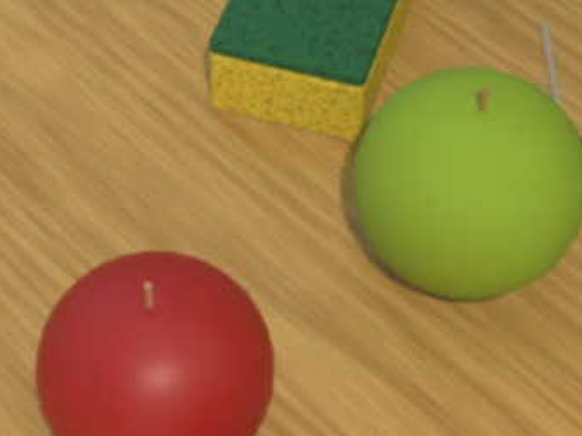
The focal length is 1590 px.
Depth estimate for the sponge at (316, 14), please. I need it in centimetres.
=> 61.8 centimeters.
How far is the spot at (439, 135) from where the picture was taken in centimetres?
=> 53.0 centimeters.
For this image, is the spot at (246, 144) less than 150 centimeters away from the camera? (Y/N)
=> Y.
Which is the more distant of the spot at (130, 314) and the spot at (246, 82)?
=> The spot at (246, 82).
What's the distance from my viewpoint to the spot at (234, 80) in centimetres?
=> 61.9 centimeters.
